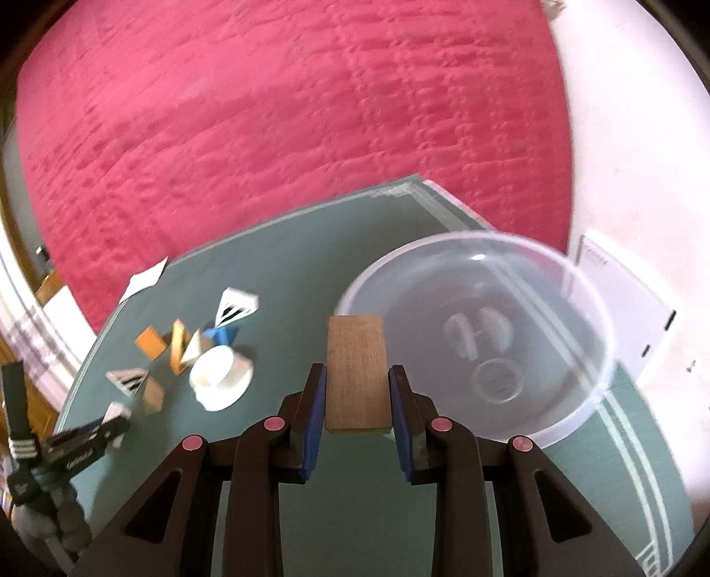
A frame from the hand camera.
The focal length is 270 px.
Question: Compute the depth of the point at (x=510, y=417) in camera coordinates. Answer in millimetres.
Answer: around 149 mm

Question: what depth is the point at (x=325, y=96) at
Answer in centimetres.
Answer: around 43.6 cm

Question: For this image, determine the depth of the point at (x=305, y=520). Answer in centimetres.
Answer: around 13.1 cm

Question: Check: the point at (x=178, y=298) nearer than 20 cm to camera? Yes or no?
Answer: no

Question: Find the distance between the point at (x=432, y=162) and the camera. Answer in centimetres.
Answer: around 53.7 cm

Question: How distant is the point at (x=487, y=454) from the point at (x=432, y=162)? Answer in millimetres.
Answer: around 603 mm

